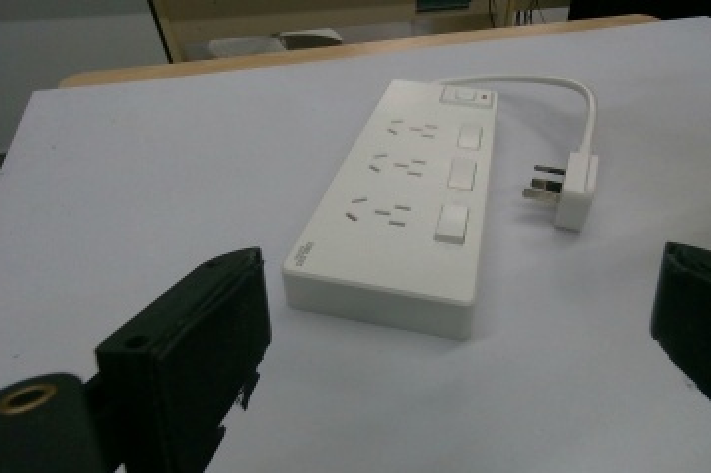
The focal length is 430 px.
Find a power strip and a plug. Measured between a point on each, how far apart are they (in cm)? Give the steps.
Power strip: at (382, 265), depth ≈ 19.4 cm
Plug: at (565, 193), depth ≈ 23.2 cm
Offset in the image plane ≈ 10.2 cm
Depth offset = 23.2 - 19.4 = 3.8 cm
Distance = sqrt(offset in the image plane^2 + depth offset^2) = sqrt(10.2^2 + 3.8^2) = 10.9 cm
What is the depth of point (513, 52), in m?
0.47
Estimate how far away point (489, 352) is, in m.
0.19
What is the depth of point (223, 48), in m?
1.30
